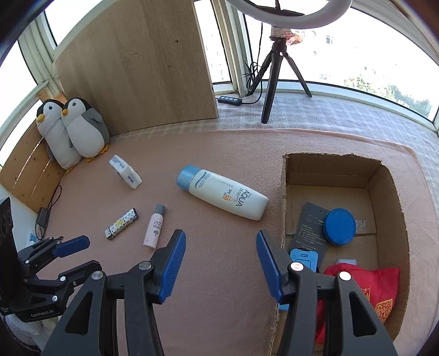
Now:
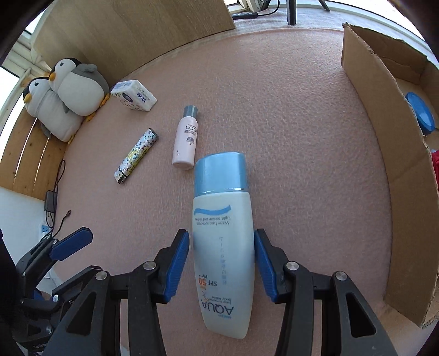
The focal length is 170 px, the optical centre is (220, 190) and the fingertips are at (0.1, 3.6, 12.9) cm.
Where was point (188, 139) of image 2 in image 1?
[154, 232]
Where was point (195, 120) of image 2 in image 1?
[162, 216]
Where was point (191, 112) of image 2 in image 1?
[160, 209]
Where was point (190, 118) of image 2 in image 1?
[158, 215]
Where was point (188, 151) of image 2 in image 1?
[153, 240]
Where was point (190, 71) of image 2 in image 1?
[170, 163]
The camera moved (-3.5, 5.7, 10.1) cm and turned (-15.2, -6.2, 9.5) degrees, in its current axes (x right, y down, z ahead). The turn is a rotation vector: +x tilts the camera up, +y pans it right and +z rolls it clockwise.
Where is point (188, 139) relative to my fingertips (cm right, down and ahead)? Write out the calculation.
Same point in image 1: (154, 232)
Lens distortion: too large to triangulate
Estimated depth ≈ 15.0 cm
Right of the camera = (x − centre x) × depth ÷ focal length = (188 − 220) × 15.0 ÷ 170 = -2.8 cm
Down from the camera = (y − centre y) × depth ÷ focal length = (139 − 190) × 15.0 ÷ 170 = -4.5 cm
Offset = (right, down, depth) − fingertips = (-2.8, -4.5, 15.0) − (0.1, 3.6, 12.9) = (-2.9, -8.1, 2.1) cm
Between the fingers? no
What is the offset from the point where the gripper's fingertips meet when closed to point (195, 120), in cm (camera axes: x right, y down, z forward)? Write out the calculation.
Same point in image 1: (162, 216)
Lens distortion: too large to triangulate
Estimated depth ≈ 16.3 cm
Right of the camera ≈ -2.6 cm
Down from the camera ≈ -7.2 cm
Offset = (right, down, depth) − fingertips = (-2.6, -7.2, 16.3) − (0.1, 3.6, 12.9) = (-2.7, -10.8, 3.4) cm
Between the fingers? no
